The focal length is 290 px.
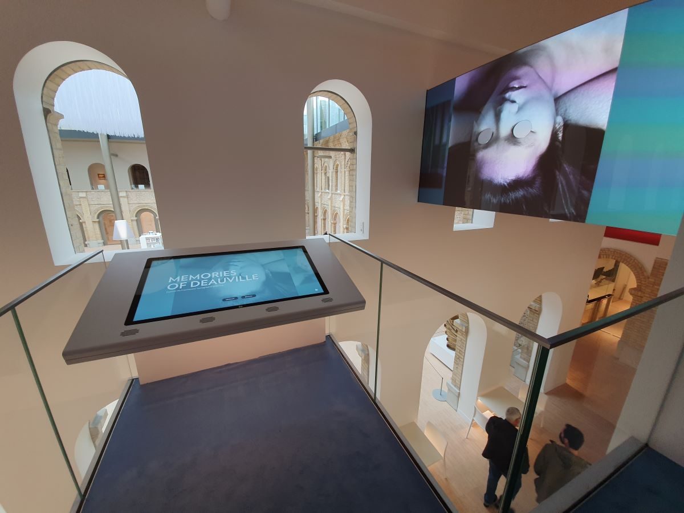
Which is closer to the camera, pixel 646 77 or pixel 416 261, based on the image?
pixel 646 77

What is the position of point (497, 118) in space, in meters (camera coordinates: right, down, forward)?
(1.37, -1.21, 2.52)

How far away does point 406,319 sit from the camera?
12.9ft

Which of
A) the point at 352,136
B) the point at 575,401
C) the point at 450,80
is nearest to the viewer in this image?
the point at 450,80

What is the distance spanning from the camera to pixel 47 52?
1987mm

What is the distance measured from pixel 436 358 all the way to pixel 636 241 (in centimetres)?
561

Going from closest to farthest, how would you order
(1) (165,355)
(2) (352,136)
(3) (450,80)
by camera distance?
1. (1) (165,355)
2. (3) (450,80)
3. (2) (352,136)

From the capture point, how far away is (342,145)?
32.3ft

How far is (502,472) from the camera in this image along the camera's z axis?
145cm

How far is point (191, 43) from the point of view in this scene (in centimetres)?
222

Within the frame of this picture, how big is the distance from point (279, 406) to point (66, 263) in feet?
6.57

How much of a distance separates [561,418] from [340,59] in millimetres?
3328

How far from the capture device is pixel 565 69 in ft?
6.77

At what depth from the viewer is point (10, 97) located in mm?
1879

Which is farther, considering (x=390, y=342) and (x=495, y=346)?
(x=495, y=346)

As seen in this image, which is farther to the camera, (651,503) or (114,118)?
(114,118)

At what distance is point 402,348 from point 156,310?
332 centimetres

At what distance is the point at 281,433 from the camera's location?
1895mm

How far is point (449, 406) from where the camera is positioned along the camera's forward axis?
227 inches

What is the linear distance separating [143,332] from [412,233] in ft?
9.82

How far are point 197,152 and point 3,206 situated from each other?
133 centimetres

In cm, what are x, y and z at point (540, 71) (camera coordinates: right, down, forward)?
(151, -141, 218)

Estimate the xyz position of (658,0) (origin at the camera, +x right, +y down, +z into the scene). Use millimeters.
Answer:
(1814, -1471, 1639)
